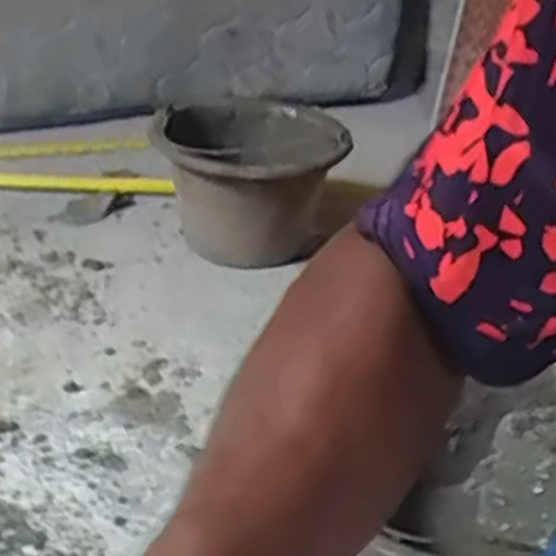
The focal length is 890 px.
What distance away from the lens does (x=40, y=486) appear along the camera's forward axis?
753 mm

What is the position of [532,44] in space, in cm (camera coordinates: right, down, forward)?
(7.9, -7.3, 27.3)

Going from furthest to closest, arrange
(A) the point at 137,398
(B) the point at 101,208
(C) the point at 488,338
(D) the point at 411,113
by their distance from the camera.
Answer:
(D) the point at 411,113 > (B) the point at 101,208 > (A) the point at 137,398 > (C) the point at 488,338

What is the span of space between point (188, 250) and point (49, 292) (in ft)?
0.608

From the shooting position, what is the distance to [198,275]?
1087 millimetres

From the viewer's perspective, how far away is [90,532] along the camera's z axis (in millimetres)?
711

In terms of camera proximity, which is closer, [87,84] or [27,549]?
[27,549]

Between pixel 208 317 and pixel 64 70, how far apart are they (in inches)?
25.08

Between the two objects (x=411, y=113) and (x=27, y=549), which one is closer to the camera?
(x=27, y=549)

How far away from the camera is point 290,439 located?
0.277 metres

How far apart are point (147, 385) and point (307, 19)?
3.280ft

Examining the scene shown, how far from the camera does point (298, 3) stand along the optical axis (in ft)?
5.395

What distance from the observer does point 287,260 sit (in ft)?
3.692

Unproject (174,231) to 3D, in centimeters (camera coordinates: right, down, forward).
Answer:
(-13.8, -6.2, 119.4)

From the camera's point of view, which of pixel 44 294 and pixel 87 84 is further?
pixel 87 84

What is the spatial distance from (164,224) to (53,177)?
8.16 inches

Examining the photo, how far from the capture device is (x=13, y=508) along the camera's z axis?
28.80 inches

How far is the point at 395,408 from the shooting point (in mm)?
299

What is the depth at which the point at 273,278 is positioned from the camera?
1.085 meters

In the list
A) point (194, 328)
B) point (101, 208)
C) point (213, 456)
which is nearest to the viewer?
point (213, 456)

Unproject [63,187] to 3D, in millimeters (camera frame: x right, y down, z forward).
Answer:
(-306, -130, 1278)

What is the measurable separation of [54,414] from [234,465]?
24.10 inches

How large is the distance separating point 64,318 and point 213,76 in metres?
0.789
